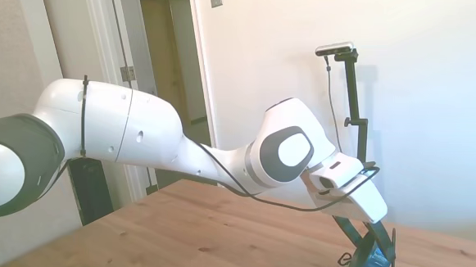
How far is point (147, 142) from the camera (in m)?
0.431
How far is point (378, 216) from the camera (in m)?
0.519
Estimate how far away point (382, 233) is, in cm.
56.2
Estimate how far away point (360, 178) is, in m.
0.534
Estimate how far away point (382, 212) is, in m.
0.520
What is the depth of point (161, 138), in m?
0.440
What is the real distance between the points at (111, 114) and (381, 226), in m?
0.481
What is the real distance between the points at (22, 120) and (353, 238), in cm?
60.9
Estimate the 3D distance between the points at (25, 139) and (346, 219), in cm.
57.6
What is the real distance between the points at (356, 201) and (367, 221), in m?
0.060
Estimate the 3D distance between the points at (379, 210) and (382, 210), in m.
0.005
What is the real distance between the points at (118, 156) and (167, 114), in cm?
8.8
